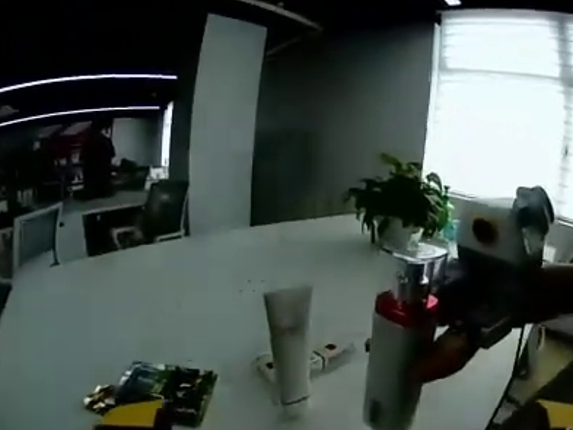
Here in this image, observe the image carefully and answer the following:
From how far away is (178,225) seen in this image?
7.057ft

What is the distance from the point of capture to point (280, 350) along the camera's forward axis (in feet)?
1.030

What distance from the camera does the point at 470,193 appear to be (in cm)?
223.0

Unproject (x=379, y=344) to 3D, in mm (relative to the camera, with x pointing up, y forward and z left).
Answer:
(-90, 194, -64)

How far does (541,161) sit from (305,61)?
2955 mm

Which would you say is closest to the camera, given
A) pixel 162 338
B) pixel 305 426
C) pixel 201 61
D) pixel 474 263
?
pixel 474 263

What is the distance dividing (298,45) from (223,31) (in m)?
1.260

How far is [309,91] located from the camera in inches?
140.54

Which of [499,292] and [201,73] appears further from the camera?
[201,73]

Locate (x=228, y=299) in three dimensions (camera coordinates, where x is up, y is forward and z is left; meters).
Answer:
(-0.188, 0.685, 0.139)

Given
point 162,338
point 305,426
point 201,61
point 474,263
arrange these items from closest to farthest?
point 474,263
point 305,426
point 162,338
point 201,61

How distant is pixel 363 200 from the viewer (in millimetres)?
1152

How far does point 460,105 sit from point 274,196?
255.0cm

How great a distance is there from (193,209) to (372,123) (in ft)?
6.376

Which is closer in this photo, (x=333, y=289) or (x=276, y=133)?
(x=333, y=289)

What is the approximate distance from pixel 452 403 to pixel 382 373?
0.265m

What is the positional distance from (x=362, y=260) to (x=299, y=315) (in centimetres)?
70.9

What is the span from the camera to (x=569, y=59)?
4.553 feet

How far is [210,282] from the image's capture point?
782 millimetres

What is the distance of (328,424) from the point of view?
12.64 inches

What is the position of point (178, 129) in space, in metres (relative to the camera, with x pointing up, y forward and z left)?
(0.933, 3.066, 1.171)

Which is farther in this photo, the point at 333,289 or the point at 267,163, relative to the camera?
the point at 267,163

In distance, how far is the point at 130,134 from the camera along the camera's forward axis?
5.374 meters
